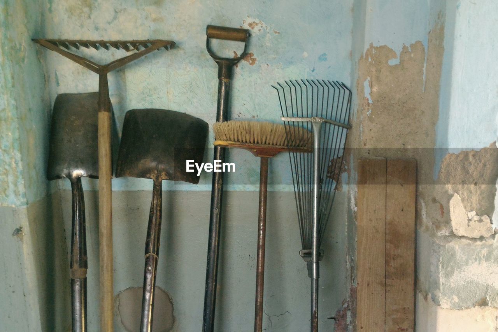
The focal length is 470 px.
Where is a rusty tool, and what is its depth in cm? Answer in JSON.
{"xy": [318, 163], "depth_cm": 133.8}
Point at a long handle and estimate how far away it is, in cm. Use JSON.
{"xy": [316, 229], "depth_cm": 133.8}
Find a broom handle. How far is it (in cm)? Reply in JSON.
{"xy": [261, 242], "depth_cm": 138.3}
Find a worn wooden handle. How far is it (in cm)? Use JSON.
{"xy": [104, 222], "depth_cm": 132.5}
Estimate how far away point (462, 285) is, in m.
1.14
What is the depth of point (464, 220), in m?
1.13
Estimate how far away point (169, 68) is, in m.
1.42
